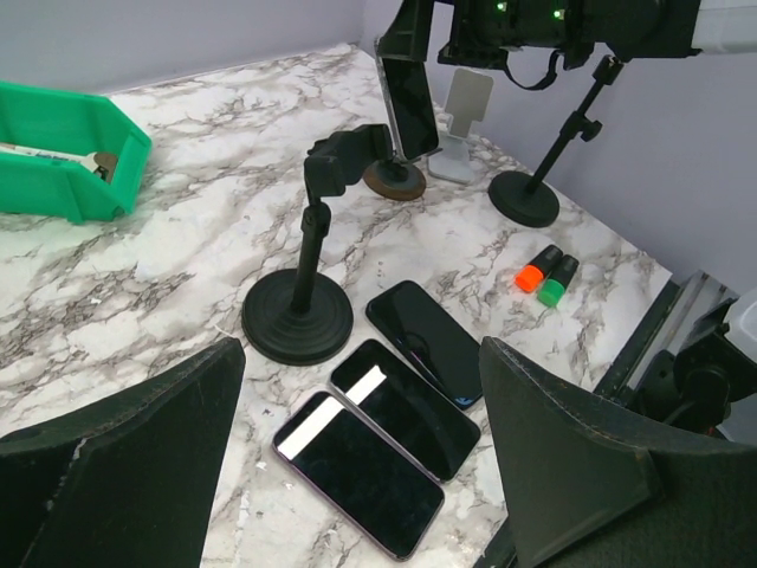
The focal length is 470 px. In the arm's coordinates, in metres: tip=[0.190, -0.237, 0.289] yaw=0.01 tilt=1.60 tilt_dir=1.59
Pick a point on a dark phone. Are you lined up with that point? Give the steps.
Dark phone: at (406, 407)
Where the gripper would land if lowered vertically: (287, 547)
Error right in the picture: about 0.093 m
Error up in the picture: about 0.121 m
Picture right, in the arm's axes = (cos(yaw), sin(yaw)) = (cos(0.01), sin(0.01)) = (1.000, 0.010)
Picture up, in the arm's axes = (-sin(yaw), cos(yaw)) = (-0.010, 1.000)
Move = error right * picture right + error up * picture up = 0.093 * (1.000, 0.010) + 0.121 * (-0.010, 1.000) = (0.092, 0.122) m
Goal = tip + move = (0.190, -0.237) + (0.092, 0.122) = (0.282, -0.115) m
Distance to move = sqrt(0.092^2 + 0.122^2) = 0.153 m
Lined up (within 0.02 m)? 0.153 >= 0.02, so no
